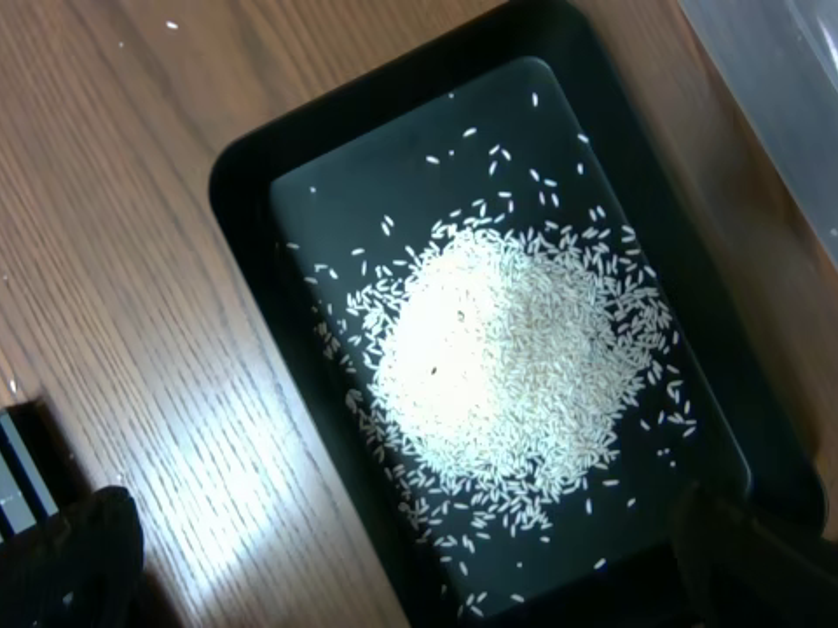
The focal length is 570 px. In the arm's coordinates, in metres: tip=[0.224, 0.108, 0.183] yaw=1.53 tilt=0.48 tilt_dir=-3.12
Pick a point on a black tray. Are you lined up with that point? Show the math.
Black tray: at (322, 173)
Going straight down, the gripper lands at: (413, 390)
Gap right in the picture ≈ -0.047 m
Gap up in the picture ≈ 0.109 m
Picture right, in the arm's axes = (cos(yaw), sin(yaw)) = (cos(1.53), sin(1.53)) = (0.041, 0.999)
Picture up, in the arm's axes = (-sin(yaw), cos(yaw)) = (-0.999, 0.041)
Move = gap right × picture right + gap up × picture up = -0.047 × (0.041, 0.999) + 0.109 × (-0.999, 0.041) = (-0.111, -0.042) m
Target = tip + move = (0.224, 0.108) + (-0.111, -0.042) = (0.113, 0.066) m
Length of the move = √((-0.111)² + (-0.042)²) = 0.119 m
Lined up (within 0.02 m)? 0.119 ≥ 0.02, so no
